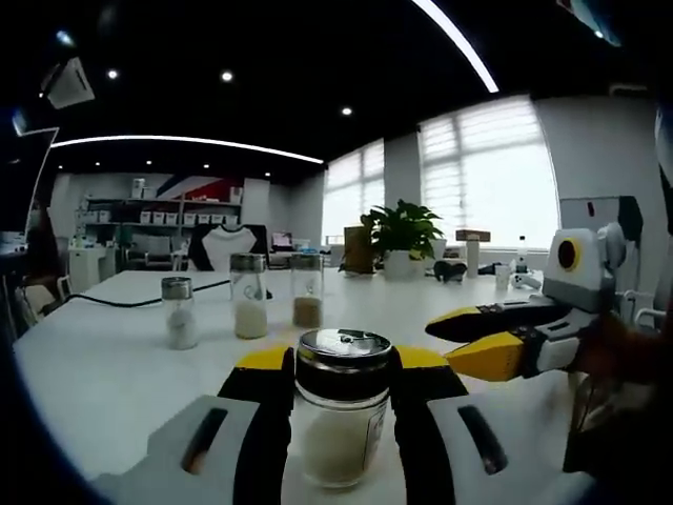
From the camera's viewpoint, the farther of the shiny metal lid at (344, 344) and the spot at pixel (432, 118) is the spot at pixel (432, 118).
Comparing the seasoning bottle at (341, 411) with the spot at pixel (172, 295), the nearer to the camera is the seasoning bottle at (341, 411).
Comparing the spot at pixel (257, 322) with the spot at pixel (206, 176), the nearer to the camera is the spot at pixel (257, 322).
